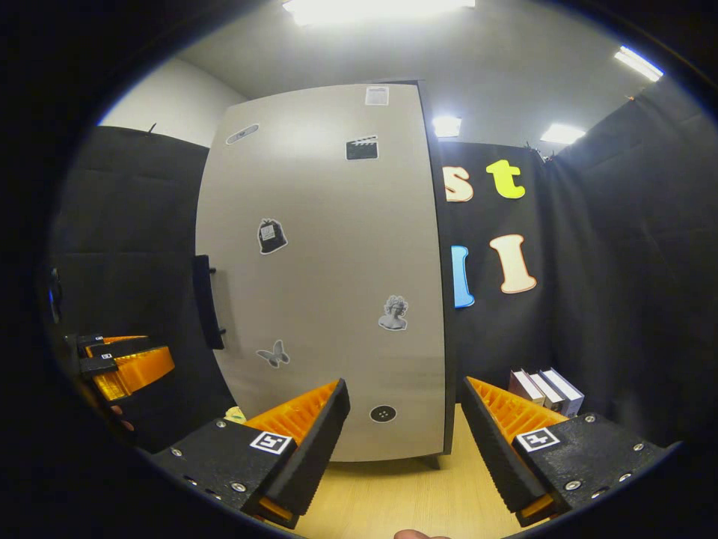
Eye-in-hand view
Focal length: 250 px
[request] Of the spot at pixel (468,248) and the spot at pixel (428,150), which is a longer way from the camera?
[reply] spot at pixel (468,248)
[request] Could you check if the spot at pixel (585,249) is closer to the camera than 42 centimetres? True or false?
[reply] false
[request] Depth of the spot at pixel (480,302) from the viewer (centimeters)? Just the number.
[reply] 93.1
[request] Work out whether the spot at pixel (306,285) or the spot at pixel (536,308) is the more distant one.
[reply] spot at pixel (536,308)
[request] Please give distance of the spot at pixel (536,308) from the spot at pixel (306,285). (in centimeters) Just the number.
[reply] 103.6
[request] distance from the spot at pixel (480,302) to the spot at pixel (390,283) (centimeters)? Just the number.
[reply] 78.0
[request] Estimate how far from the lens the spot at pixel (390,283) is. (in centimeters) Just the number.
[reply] 33.2
